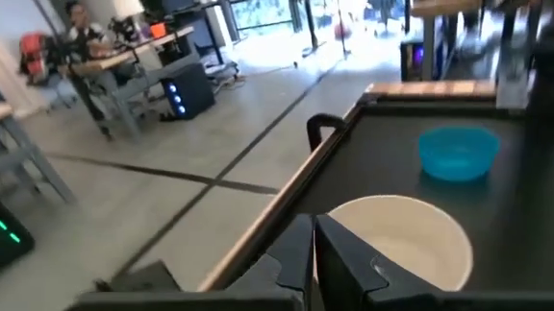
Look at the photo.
From the end effector fingertips to the cream-pink bowl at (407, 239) it is 0.35 m.
